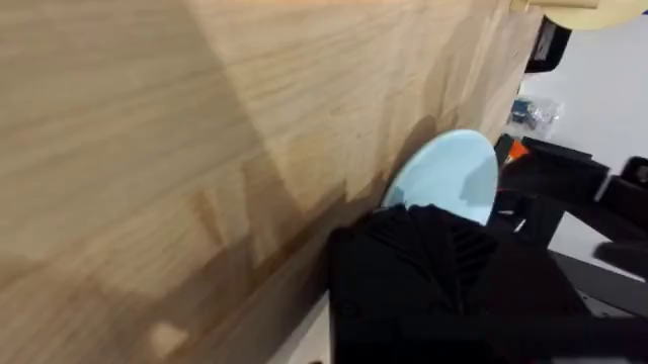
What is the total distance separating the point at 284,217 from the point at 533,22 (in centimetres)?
68.9

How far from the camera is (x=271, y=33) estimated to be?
0.082 metres

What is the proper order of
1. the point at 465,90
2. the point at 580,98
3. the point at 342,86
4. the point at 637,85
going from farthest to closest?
the point at 580,98, the point at 637,85, the point at 465,90, the point at 342,86

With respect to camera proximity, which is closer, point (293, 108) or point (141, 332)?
point (141, 332)

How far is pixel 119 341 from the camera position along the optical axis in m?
0.073

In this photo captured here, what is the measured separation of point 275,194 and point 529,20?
62.2 centimetres

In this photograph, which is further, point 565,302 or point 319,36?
point 565,302

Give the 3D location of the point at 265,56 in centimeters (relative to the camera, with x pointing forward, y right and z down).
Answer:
(8.2, -1.2, -2.9)

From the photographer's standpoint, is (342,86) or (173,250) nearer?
(173,250)

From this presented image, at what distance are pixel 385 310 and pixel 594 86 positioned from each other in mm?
2574

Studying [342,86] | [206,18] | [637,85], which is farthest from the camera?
[637,85]

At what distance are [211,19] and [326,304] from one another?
14.6cm

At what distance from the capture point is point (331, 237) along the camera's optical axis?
0.465 feet

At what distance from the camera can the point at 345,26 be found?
10.8 cm

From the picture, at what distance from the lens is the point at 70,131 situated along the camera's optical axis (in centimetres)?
5.2

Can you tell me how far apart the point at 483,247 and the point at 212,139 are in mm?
126

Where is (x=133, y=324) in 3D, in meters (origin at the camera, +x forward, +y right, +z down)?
(0.075, -0.038, 0.028)

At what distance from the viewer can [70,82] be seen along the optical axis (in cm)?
5.0

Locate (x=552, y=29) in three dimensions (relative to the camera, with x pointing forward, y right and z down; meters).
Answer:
(1.102, 0.692, -0.467)

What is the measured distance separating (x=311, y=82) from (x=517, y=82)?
0.820m

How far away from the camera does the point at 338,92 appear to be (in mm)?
118

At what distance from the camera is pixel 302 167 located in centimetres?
11.3

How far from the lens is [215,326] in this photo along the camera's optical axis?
101 millimetres
